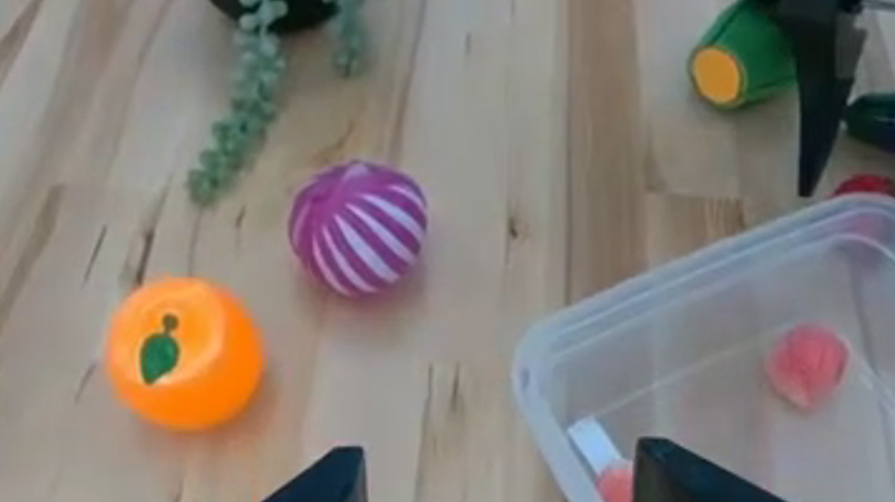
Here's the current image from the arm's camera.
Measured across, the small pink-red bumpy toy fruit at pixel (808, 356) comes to 3.0 centimetres.
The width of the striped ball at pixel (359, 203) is 5.1 centimetres.
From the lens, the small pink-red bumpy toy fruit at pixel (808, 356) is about 30.7 centimetres away.
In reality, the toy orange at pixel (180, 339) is 5.2 centimetres wide.
